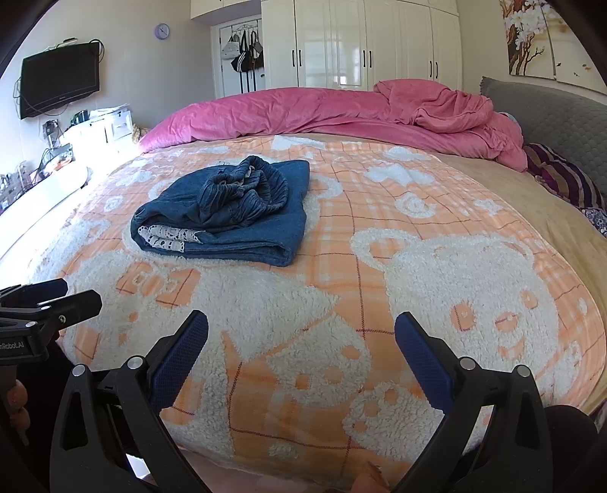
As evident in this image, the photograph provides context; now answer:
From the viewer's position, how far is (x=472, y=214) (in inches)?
10.88

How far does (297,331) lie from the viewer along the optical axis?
0.15 metres

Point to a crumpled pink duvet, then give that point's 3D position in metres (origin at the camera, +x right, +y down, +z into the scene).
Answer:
(342, 114), at (0.152, -0.504, 0.756)

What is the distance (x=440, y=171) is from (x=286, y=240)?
0.45 m

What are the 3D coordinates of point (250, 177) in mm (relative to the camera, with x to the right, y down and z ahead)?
(-60, -85, 261)

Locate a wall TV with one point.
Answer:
(61, 80)

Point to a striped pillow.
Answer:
(565, 178)

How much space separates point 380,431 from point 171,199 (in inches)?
10.70

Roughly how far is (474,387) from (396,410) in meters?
0.08

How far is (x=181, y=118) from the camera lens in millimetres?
839

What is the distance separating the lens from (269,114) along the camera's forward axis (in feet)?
2.65

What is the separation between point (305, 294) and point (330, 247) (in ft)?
0.21

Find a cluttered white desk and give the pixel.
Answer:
[57, 159]

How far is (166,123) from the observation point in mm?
868

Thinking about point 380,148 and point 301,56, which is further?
point 301,56

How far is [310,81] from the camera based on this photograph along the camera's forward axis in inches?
87.08

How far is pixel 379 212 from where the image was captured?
0.29 metres

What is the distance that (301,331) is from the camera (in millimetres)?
151

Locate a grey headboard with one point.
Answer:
[562,125]

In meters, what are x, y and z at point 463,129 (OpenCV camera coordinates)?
(0.595, -0.441, 0.613)

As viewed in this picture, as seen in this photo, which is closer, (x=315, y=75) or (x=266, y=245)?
(x=266, y=245)

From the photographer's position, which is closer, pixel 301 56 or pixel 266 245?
pixel 266 245
